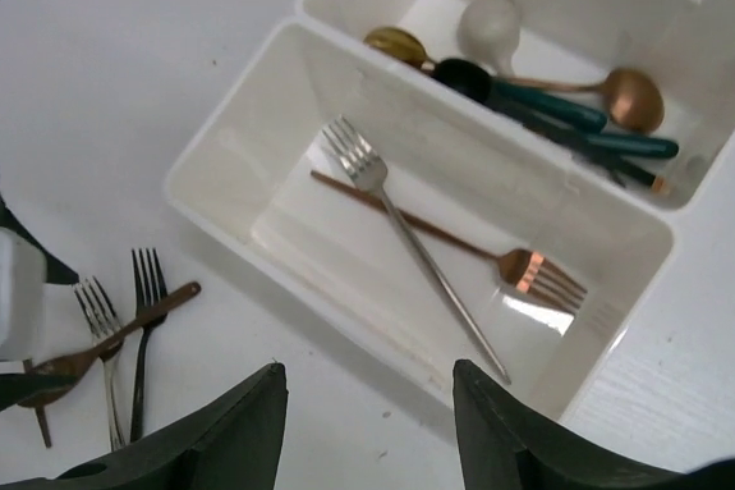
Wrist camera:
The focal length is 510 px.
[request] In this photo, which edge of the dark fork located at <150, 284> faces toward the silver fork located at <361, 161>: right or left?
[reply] Right
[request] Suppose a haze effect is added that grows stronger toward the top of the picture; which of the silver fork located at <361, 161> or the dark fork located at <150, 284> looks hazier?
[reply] The silver fork
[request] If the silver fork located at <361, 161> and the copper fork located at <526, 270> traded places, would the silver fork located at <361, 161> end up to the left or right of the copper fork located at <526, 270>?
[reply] Right
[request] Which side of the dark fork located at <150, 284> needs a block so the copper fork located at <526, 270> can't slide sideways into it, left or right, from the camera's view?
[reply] Right
